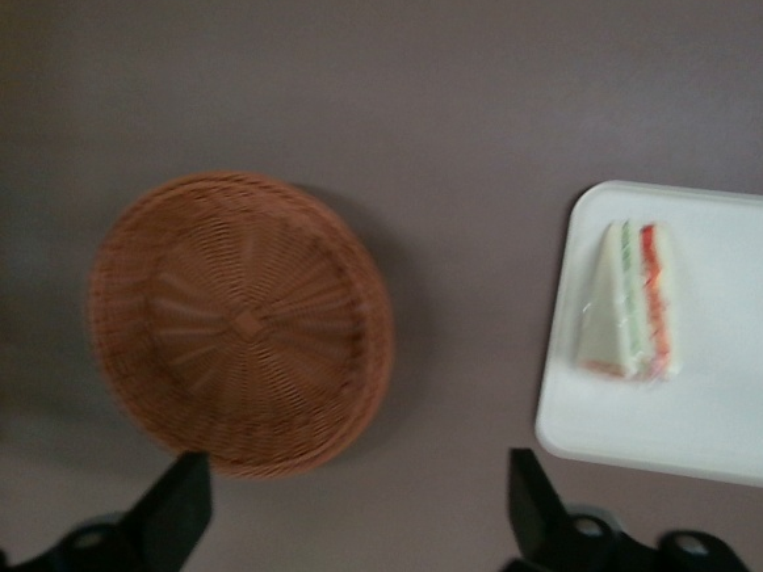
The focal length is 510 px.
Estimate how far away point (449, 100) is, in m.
0.450
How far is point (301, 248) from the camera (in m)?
0.475
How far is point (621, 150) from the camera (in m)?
0.442
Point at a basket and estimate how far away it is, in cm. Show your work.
Pixel: (240, 322)
Edge pixels: (127, 210), (355, 438)
Apparent span = sqrt((355 - 127)**2 + (438 - 210)**2) = 322 px
Actual span ~ 29.2 cm
Distance from the camera = focal length * actual span / apparent span = 510 * 29.2 / 322 = 46.2 cm
